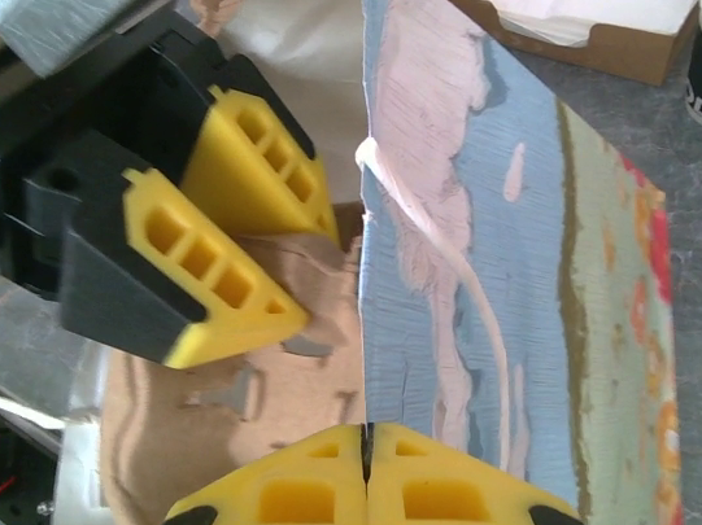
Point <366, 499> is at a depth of 66 mm.
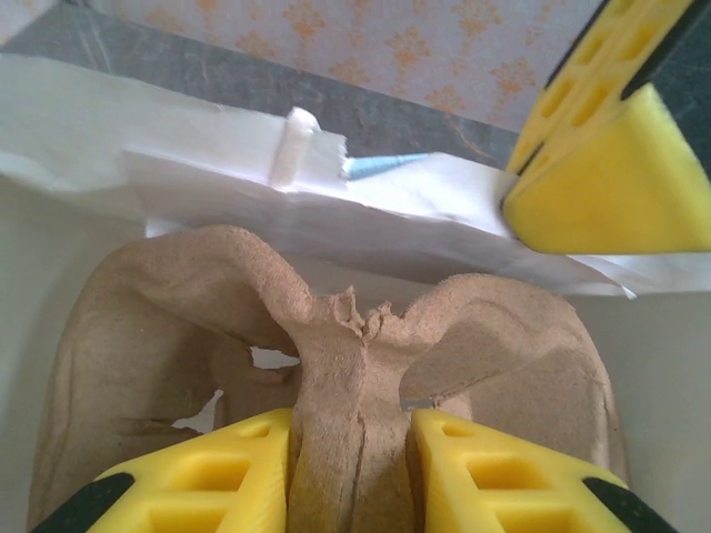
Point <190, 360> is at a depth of 125 mm.
